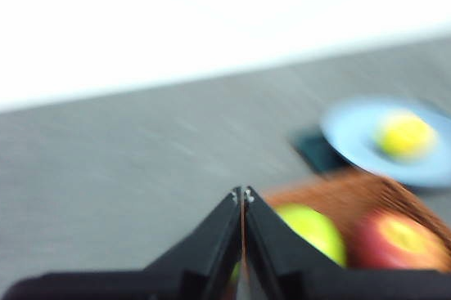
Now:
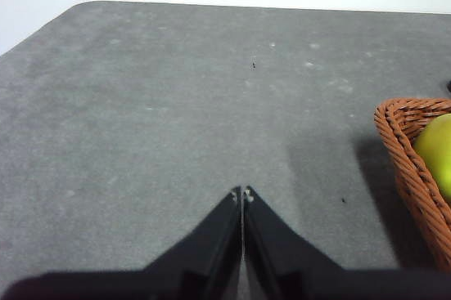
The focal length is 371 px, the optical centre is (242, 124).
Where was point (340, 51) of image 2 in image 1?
[208, 124]
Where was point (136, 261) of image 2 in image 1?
out of view
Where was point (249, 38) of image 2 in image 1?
[125, 129]
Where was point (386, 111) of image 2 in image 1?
hidden
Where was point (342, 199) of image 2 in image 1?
hidden
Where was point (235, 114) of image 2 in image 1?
[122, 228]
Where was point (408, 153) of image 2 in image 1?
hidden
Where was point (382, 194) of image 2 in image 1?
hidden
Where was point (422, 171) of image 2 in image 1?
hidden
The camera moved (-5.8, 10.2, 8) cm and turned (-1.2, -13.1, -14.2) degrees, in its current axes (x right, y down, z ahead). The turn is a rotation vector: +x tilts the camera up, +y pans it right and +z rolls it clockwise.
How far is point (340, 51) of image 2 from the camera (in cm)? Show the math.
In image 1: (208, 124)
Lens distortion: small
With the camera's turn undone = (208, 124) rotated by (1.2, 13.1, 14.2) degrees = (294, 118)
Disparity in y = 118 - 51 = 67 px
Pixels from centre = 118 - 124 = -6 px
Depth = (focal length * move down - pixels from centre * move ahead) / disparity = (371 * 10.2 - (-6) * 8) / 67 = (3784.2 - (-48)) / 67 = 3832.2 / 67 = 57.2 cm
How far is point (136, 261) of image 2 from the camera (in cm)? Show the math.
In image 1: out of view, so can't triangulate
Estimated depth ~ 24.4 cm
